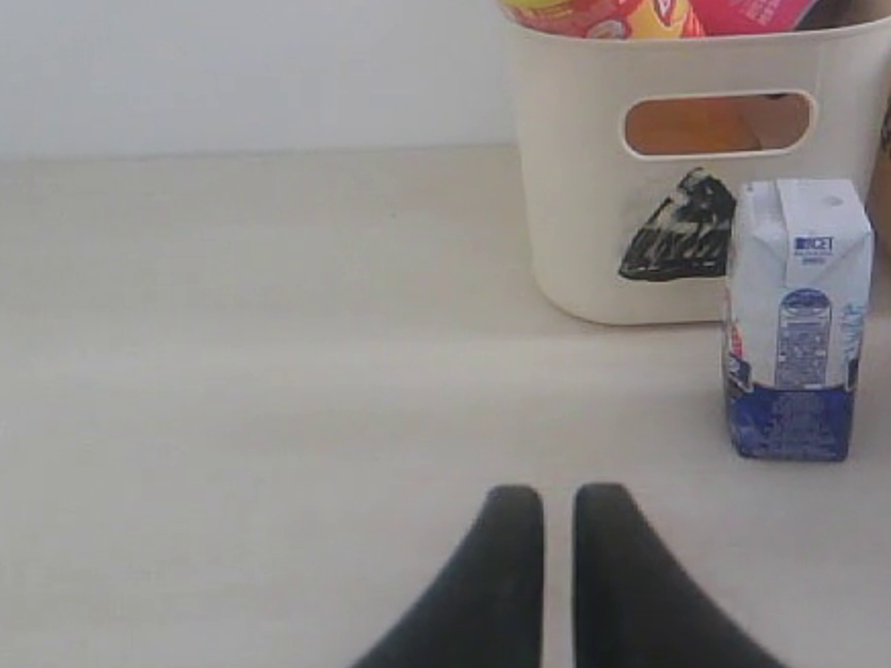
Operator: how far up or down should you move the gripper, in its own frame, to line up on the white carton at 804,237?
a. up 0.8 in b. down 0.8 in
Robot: b
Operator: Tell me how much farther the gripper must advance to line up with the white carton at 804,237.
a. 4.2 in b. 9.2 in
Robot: b
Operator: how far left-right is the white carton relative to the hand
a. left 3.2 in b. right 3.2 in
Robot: b
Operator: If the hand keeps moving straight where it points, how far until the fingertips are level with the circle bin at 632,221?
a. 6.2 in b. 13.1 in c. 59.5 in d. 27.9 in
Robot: b
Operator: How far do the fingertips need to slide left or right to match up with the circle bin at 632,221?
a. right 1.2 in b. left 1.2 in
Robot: a
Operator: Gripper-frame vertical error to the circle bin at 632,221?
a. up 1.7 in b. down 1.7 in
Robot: b
